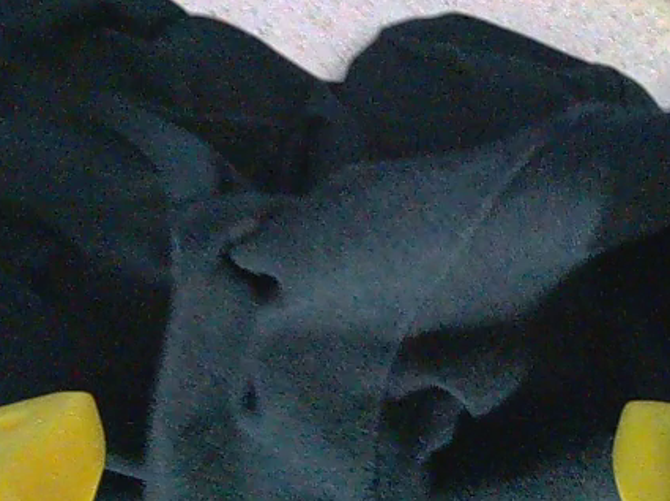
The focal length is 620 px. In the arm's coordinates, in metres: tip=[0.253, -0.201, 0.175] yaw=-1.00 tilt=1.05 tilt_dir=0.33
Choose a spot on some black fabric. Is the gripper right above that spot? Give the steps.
Black fabric: at (360, 311)
Going straight down, the gripper lands at: (261, 473)
Error right in the picture ≈ 0.007 m
Error up in the picture ≈ 0.026 m
Picture right, in the arm's axes = (cos(yaw), sin(yaw)) = (cos(-1.00), sin(-1.00)) = (0.540, -0.841)
Picture up, in the arm's axes = (-sin(yaw), cos(yaw)) = (0.841, 0.540)
Move = error right × picture right + error up × picture up = 0.007 × (0.540, -0.841) + 0.026 × (0.841, 0.540) = (0.026, 0.008) m
New position = tip + move = (0.253, -0.201) + (0.026, 0.008) = (0.279, -0.193) m
Distance to move = √(0.026² + 0.008²) = 0.027 m
Lined up (within 0.02 m)? 0.027 ≥ 0.02, so no
